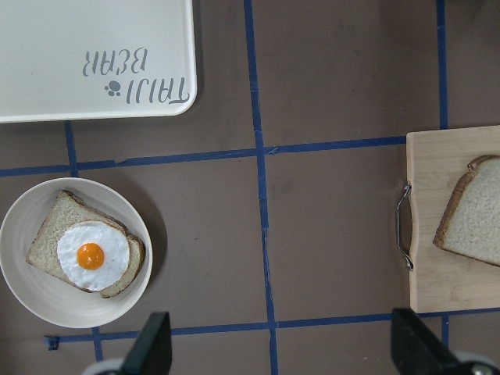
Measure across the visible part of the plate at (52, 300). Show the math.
True size ≈ 19.5 cm
Edge pixels: (76, 178), (76, 327)
Size in pixels = 327 − 178 = 149 px
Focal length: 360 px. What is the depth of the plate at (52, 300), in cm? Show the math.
Distance = focal length × true size / size in pixels = 360 × 19.5 / 149 = 47.1 cm
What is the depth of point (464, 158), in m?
0.452
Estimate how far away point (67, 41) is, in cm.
45.3
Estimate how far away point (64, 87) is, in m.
0.460
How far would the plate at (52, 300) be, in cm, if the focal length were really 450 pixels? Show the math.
Distance = focal length × true size / size in pixels = 450 × 19.5 / 149 = 58.9 cm
